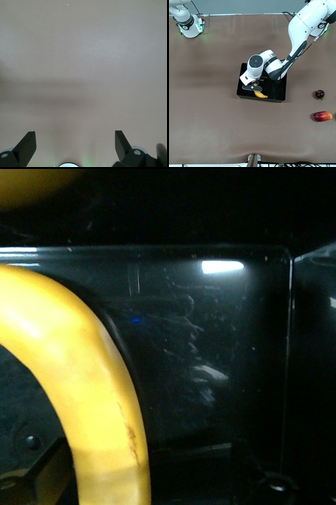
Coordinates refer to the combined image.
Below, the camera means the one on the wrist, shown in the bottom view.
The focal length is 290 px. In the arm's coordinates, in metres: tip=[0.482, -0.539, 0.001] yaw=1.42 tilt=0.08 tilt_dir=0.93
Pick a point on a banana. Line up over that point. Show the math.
Banana: at (90, 383)
Spot straight below the gripper: (151, 457)
Offset right in the image ≈ -0.023 m
Offset up in the image ≈ 0.053 m
Image right, in the arm's axes = (cos(yaw), sin(yaw)) = (cos(1.42), sin(1.42)) = (0.150, 0.989)
Image up, in the arm's axes = (-sin(yaw), cos(yaw)) = (-0.989, 0.150)
Move = offset right * image right + offset up * image up = -0.023 * (0.150, 0.989) + 0.053 * (-0.989, 0.150) = (-0.056, -0.015) m
Goal = tip + move = (0.482, -0.539) + (-0.056, -0.015) = (0.426, -0.554) m
Distance to move = sqrt((-0.056)^2 + (-0.015)^2) = 0.058 m
Lined up before the move (within 0.02 m)? 0.058 >= 0.02, so no
